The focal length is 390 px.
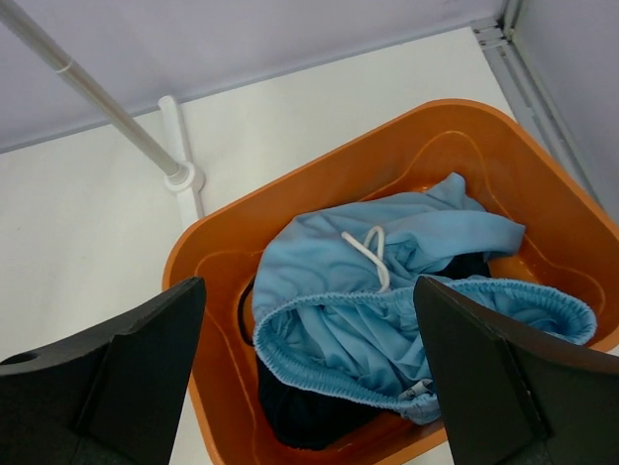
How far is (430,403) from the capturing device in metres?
0.302

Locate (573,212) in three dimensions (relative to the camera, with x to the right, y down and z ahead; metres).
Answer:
(0.237, -0.018, 0.343)

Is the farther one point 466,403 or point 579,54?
point 579,54

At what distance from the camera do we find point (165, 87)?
0.714 m

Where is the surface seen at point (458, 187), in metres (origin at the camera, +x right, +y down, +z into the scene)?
(0.182, -0.055, 0.473)

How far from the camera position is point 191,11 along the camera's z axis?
59.6 cm

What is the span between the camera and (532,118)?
587 millimetres

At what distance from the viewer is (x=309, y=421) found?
38.0cm

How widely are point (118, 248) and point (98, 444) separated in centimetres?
59.6

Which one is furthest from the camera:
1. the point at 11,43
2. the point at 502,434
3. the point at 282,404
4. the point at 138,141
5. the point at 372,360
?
the point at 11,43

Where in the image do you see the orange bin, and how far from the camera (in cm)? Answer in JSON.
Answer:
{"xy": [205, 263], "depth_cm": 43.3}

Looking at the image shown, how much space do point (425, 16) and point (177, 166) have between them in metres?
0.485

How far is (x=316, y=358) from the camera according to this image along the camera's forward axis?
38.6 cm

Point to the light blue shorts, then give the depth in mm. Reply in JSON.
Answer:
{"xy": [390, 296], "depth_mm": 335}

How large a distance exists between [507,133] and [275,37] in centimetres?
44.1

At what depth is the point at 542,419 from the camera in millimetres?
68

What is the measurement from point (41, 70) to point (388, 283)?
676mm

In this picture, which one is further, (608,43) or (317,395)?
(608,43)

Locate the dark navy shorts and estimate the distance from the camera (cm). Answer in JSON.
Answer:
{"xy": [309, 415], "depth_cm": 38.6}

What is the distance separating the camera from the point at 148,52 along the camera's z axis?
0.645 meters
